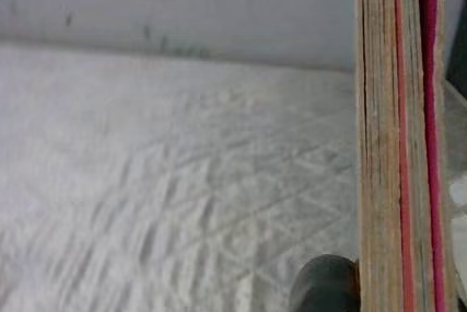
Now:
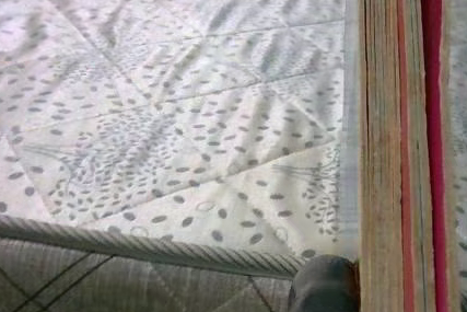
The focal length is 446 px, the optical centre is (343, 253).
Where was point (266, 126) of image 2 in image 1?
out of view
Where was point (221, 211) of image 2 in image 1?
out of view
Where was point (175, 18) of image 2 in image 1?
out of view
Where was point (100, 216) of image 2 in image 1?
out of view
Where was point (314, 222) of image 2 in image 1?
out of view
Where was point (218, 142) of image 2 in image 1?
out of view
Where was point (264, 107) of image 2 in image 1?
out of view
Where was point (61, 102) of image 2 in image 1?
out of view
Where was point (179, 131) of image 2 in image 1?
out of view
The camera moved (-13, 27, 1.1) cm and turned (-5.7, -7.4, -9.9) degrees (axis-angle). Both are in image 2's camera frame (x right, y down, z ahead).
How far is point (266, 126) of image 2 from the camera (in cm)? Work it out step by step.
In image 1: out of view, so can't triangulate
Depth by eye ≈ 34.6 cm
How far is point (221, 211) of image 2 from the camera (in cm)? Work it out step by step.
In image 1: out of view, so can't triangulate
Depth by eye ≈ 27.6 cm
